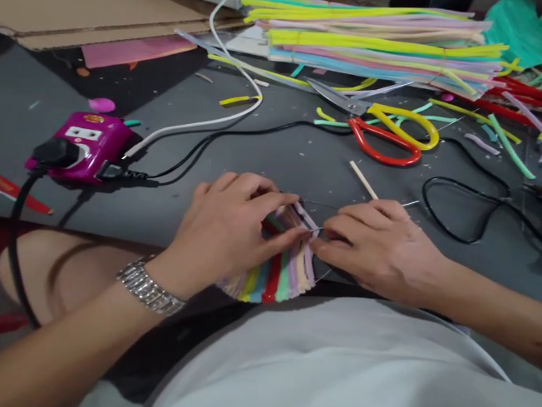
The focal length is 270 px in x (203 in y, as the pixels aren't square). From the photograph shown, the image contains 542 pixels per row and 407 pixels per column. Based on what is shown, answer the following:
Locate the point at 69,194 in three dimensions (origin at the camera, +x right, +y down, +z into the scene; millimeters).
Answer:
(-212, -14, 320)

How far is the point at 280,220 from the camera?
29.2 cm

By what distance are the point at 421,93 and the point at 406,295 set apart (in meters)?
0.352

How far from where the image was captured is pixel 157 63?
1.252 ft

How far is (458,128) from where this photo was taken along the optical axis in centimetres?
32.9

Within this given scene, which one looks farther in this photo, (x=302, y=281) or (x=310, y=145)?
(x=310, y=145)

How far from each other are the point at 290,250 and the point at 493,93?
1.319ft

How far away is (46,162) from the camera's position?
0.283 m

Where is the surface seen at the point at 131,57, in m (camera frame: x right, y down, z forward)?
(-0.189, -0.266, 0.383)

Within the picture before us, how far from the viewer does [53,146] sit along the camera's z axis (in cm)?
28.7

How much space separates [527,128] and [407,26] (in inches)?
9.82

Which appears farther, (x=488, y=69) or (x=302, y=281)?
(x=488, y=69)

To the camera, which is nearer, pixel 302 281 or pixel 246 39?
pixel 302 281

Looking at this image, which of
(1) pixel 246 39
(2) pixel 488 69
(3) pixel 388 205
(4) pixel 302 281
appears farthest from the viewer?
(1) pixel 246 39

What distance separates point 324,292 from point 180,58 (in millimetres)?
457

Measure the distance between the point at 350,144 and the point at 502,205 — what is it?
8.01 inches

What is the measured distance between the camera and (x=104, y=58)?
38.4cm

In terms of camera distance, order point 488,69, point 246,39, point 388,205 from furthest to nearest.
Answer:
point 246,39 → point 488,69 → point 388,205

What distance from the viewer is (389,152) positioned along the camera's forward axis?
1.030ft

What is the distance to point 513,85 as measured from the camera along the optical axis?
1.099ft

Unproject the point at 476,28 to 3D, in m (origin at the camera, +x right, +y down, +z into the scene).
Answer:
(0.278, -0.313, 0.314)

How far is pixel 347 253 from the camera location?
0.721ft

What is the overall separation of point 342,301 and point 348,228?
13.7cm
